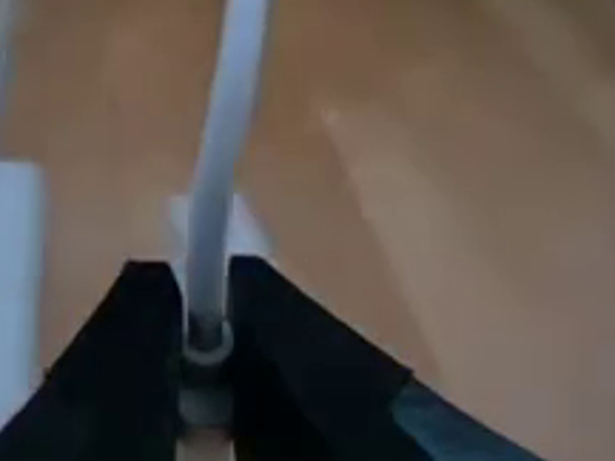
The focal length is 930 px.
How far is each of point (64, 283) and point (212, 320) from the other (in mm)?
218

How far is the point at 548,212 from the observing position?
40.1 centimetres

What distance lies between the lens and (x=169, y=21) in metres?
0.455

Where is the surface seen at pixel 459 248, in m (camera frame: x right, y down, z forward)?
(0.055, 0.006, 0.368)

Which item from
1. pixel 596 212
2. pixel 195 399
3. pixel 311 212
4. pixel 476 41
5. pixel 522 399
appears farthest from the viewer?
pixel 476 41

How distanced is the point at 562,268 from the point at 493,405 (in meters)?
0.084

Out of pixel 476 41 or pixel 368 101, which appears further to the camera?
pixel 476 41

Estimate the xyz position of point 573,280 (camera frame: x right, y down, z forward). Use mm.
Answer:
(94, 17, 370)

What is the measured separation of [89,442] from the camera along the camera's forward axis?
63 millimetres

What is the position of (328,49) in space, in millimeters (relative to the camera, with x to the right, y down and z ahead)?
(10, -91, 470)

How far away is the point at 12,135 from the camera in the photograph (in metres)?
0.351

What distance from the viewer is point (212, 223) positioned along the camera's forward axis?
97 millimetres

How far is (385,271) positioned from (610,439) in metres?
0.086

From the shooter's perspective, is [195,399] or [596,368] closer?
[195,399]

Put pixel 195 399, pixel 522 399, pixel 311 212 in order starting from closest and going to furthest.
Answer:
pixel 195 399 → pixel 522 399 → pixel 311 212

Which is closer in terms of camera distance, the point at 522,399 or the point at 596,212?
the point at 522,399

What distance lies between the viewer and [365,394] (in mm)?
75

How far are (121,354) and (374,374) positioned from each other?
0.068 ft

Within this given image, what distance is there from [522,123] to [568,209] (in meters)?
0.063

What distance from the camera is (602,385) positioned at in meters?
0.330

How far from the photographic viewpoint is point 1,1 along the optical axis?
40.8 centimetres

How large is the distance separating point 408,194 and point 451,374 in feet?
0.306

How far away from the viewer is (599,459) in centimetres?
30.4
